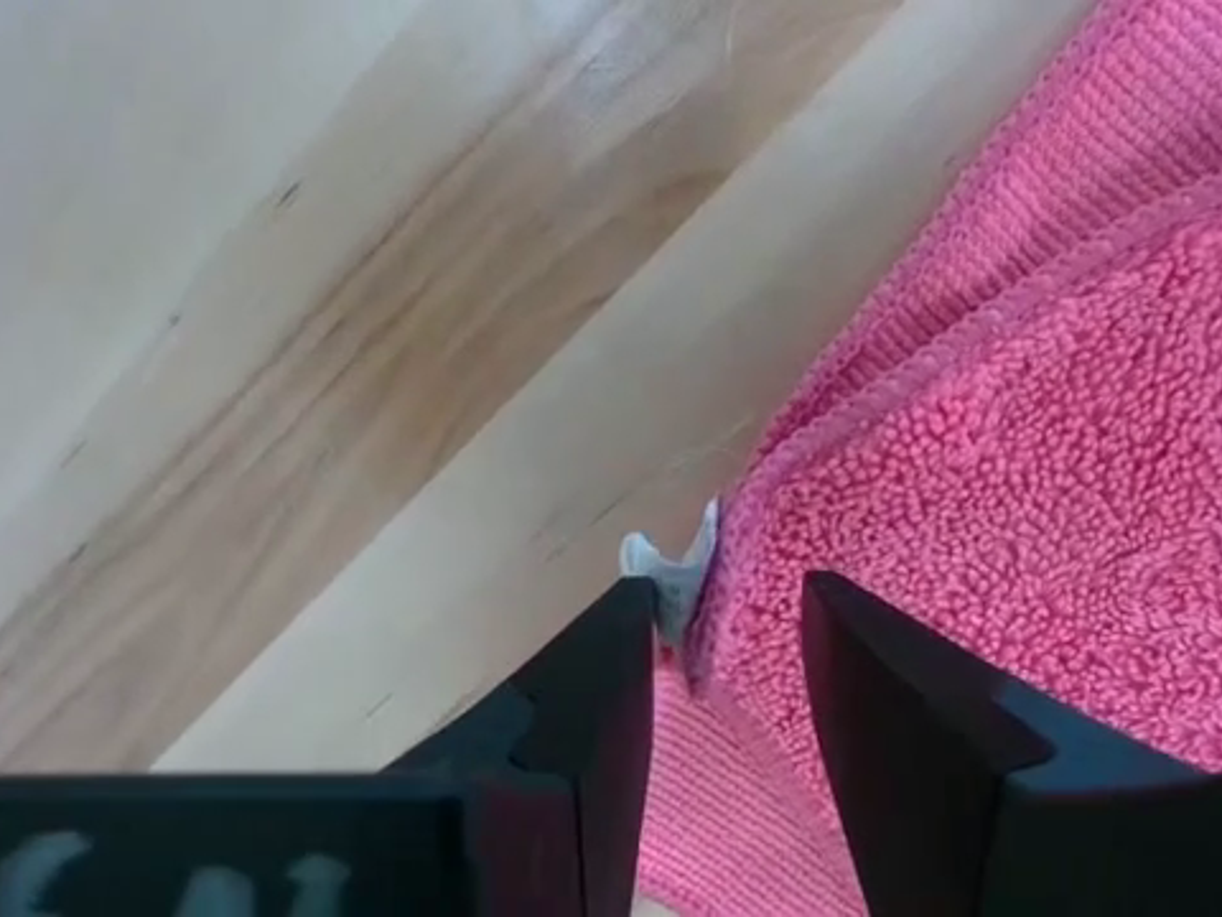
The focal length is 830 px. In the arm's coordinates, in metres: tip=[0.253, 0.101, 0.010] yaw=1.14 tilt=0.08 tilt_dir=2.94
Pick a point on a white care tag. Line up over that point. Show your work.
White care tag: at (675, 574)
Spot straight below the gripper: (718, 582)
Gap right in the image ≈ -0.006 m
Gap up in the image ≈ 0.002 m
Image right, in the arm's axes = (cos(yaw), sin(yaw)) = (cos(1.14), sin(1.14)) = (0.418, 0.909)
Image up, in the arm's axes = (-sin(yaw), cos(yaw)) = (-0.909, 0.418)
Move = gap right × image right + gap up × image up = -0.006 × (0.418, 0.909) + 0.002 × (-0.909, 0.418) = (-0.004, -0.005) m
Goal = tip + move = (0.253, 0.101) + (-0.004, -0.005) = (0.249, 0.096) m
Distance to move = √((-0.004)² + (-0.005)²) = 0.006 m
Lined up before the move (within 0.02 m)? 0.006 < 0.02, so yes
